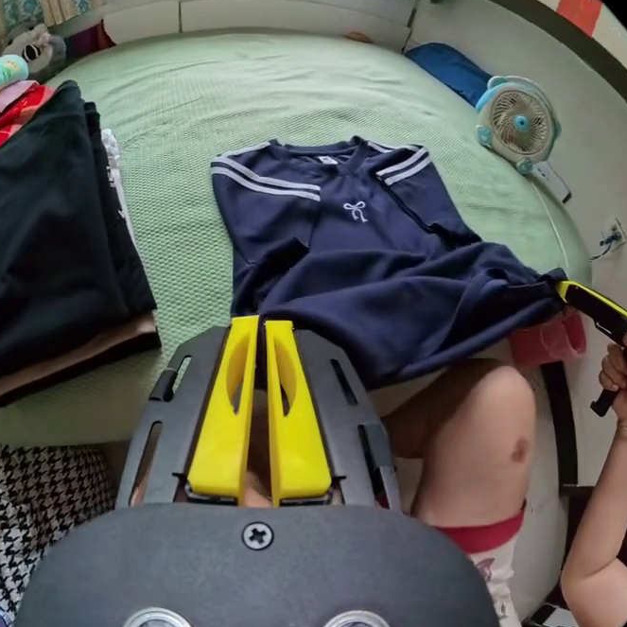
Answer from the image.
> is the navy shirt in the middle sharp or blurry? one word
sharp
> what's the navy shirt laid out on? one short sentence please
it's laid out on a bed with a light green textured cover.
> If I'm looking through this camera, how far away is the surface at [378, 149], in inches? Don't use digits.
twenty-two inches
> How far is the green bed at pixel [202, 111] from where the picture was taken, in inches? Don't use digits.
twenty inches
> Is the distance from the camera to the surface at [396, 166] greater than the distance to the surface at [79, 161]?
yes
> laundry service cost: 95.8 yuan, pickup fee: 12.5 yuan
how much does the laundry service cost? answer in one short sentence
the laundry service costs 95.8 yuan.
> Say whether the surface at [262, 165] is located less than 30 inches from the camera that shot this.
yes
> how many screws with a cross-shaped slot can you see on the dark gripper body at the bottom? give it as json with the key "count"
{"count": 1}
